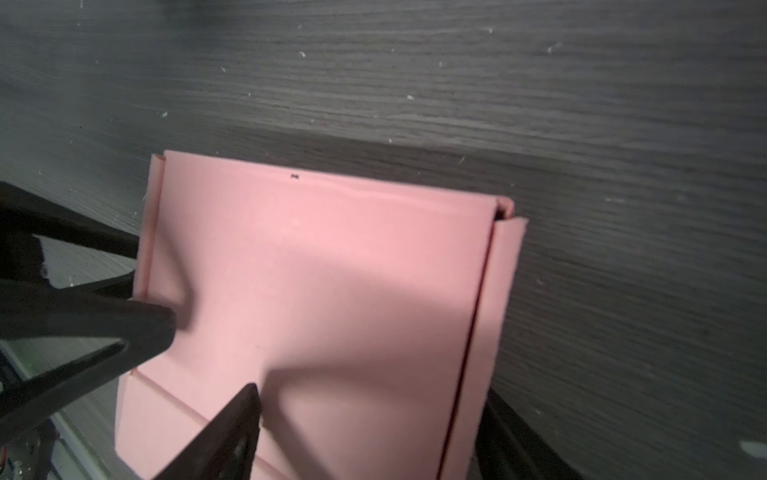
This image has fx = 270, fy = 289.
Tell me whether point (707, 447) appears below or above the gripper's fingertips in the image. Below.
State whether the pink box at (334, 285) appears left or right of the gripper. Left.
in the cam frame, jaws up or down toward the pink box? Up.
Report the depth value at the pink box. Approx. 86 mm.
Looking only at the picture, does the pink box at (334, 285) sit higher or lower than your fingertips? Higher.
